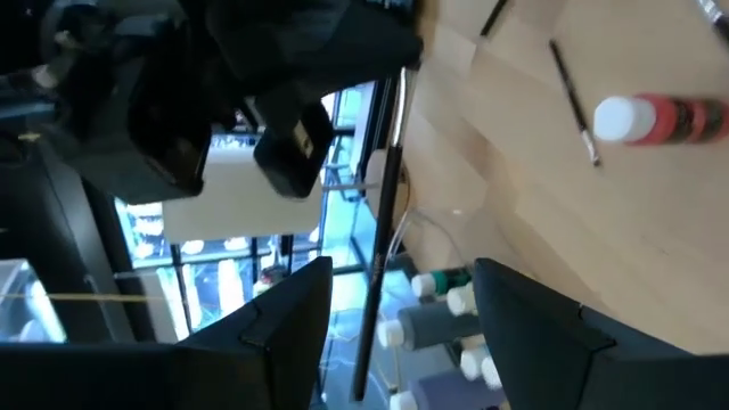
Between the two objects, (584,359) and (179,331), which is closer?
(584,359)

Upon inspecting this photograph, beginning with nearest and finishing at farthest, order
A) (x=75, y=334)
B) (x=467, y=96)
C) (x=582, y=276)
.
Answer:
1. (x=582, y=276)
2. (x=467, y=96)
3. (x=75, y=334)

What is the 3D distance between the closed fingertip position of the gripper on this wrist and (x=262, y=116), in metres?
0.108

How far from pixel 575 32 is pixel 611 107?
17.3 centimetres

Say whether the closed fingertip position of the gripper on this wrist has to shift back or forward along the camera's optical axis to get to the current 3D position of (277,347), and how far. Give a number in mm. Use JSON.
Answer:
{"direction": "back", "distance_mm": 48}

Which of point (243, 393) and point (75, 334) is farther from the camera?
point (75, 334)

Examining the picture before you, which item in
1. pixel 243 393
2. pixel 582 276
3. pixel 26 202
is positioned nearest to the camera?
pixel 243 393

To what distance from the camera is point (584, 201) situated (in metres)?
0.354

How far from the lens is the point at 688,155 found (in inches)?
10.72

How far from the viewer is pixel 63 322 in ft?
11.338

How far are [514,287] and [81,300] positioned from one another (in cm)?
436.9

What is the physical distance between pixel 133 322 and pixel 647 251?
458.3cm

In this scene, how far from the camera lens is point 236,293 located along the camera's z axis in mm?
4201

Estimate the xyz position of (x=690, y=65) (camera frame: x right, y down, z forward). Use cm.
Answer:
(23.7, -10.5, 26.8)

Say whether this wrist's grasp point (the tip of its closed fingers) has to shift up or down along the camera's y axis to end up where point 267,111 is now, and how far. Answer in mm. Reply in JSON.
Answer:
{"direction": "up", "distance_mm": 65}

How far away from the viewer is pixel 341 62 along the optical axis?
15.4 centimetres

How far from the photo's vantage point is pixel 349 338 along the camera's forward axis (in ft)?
12.240

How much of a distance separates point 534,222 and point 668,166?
146 millimetres

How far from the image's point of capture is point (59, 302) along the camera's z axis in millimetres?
3324

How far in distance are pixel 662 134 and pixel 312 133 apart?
0.219 meters

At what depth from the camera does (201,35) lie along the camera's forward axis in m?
0.158

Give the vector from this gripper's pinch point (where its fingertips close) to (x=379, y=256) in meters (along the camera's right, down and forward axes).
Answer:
(-0.005, 0.000, 0.039)

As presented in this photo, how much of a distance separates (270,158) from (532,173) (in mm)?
316

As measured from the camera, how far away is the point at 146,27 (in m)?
0.153

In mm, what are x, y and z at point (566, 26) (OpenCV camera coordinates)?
(196, -179, 360)

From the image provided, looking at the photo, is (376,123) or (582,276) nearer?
(582,276)

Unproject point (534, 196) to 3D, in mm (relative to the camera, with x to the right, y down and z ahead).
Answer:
(187, -14, 412)
